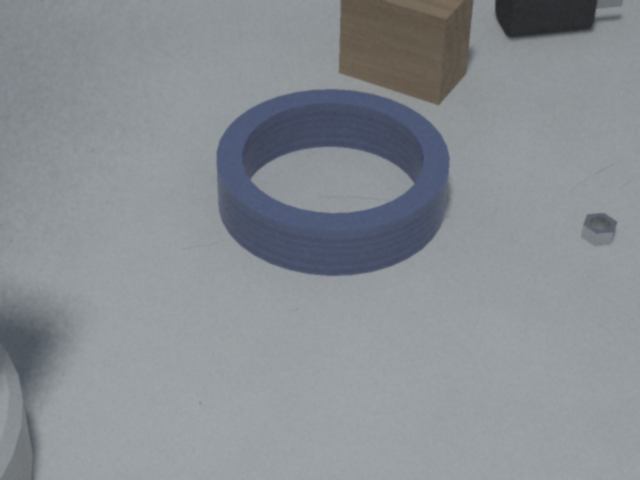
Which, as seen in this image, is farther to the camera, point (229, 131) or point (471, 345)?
point (229, 131)

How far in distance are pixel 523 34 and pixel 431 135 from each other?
5.03 inches

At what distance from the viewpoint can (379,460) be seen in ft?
1.58

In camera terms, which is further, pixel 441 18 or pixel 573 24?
pixel 573 24

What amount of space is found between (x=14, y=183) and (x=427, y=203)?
0.18 meters

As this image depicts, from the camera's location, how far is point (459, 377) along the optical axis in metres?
0.51

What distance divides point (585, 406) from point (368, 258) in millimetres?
106

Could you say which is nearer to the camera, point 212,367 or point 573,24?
point 212,367

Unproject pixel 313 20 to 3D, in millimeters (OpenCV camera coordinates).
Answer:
(-3, -112, 702)

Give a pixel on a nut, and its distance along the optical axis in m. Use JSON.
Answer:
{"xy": [599, 229], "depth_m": 0.579}

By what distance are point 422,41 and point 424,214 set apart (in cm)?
11.0

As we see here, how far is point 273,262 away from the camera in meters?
0.56

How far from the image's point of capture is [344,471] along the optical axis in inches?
18.82

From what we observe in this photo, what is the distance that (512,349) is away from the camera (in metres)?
0.53

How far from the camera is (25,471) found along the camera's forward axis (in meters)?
0.46

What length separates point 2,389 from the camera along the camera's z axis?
0.46 m

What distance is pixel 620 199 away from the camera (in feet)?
1.95

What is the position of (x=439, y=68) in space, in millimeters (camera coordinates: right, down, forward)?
(55, -79, 634)
